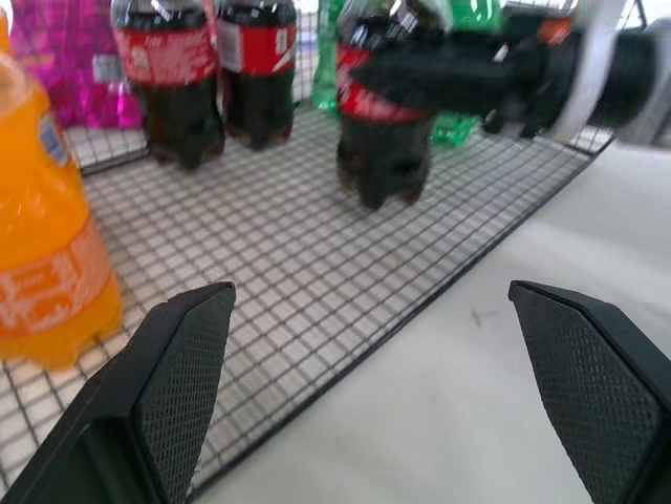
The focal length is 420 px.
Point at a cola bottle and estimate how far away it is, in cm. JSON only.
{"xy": [164, 42], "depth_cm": 25.0}
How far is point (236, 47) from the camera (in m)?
0.287
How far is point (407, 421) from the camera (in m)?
0.187
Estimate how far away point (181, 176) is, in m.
0.323
